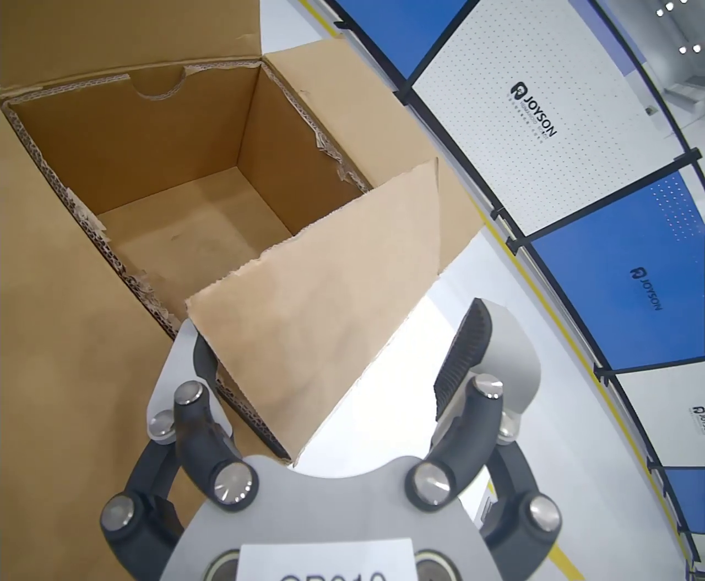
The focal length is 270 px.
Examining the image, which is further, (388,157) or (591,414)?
(591,414)

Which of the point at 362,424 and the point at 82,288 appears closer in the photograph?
the point at 82,288

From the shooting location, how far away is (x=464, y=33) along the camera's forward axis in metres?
1.559

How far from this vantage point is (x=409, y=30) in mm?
1682

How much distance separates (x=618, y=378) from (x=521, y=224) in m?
1.767

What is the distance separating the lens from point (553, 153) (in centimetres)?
173.9

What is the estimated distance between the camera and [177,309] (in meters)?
0.297

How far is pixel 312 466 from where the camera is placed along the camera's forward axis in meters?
0.320

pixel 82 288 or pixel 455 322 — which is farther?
pixel 455 322

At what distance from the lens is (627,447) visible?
2.233m

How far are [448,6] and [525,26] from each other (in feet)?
1.581

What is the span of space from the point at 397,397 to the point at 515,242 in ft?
7.867

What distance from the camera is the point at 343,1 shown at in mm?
1772

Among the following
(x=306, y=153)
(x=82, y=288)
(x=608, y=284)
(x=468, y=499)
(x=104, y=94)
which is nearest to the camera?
(x=82, y=288)

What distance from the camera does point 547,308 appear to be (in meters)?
2.203

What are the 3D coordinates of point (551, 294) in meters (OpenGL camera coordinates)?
(1.867, -0.041, -2.322)

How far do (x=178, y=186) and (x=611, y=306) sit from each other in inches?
117.78

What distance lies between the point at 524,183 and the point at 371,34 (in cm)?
158.3

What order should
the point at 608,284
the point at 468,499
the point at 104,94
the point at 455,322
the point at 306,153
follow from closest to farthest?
the point at 104,94, the point at 306,153, the point at 468,499, the point at 455,322, the point at 608,284

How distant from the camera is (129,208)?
303 mm

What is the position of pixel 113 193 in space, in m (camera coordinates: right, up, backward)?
(-0.246, 0.103, -0.275)

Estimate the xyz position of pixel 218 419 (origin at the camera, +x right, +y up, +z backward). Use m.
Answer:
(-0.035, -0.037, -0.075)

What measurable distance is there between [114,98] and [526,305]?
244.7cm
